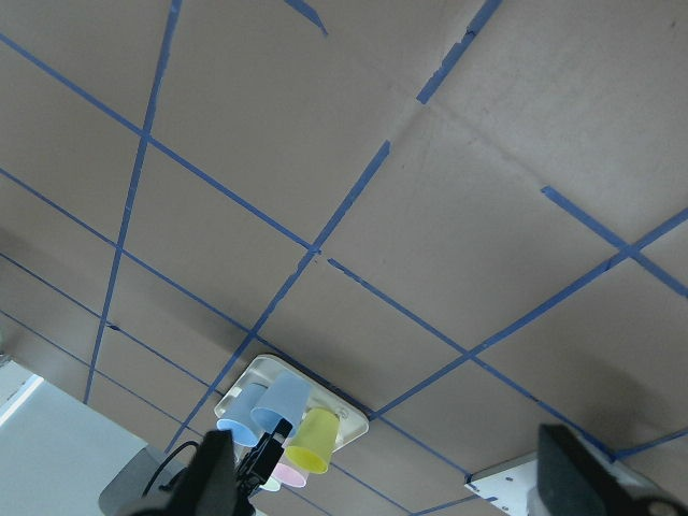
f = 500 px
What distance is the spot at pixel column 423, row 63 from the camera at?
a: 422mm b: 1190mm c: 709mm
a

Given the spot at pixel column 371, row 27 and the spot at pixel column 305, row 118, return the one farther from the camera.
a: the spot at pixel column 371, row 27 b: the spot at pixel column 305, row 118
b

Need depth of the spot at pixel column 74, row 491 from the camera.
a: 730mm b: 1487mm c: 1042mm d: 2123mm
d

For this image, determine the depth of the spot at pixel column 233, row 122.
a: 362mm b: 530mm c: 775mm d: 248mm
b

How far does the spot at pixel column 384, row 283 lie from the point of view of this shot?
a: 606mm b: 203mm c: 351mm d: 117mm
a

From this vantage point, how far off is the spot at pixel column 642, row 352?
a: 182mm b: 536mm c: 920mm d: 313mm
b

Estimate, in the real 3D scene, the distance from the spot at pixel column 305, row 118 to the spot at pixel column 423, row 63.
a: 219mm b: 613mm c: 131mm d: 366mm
c

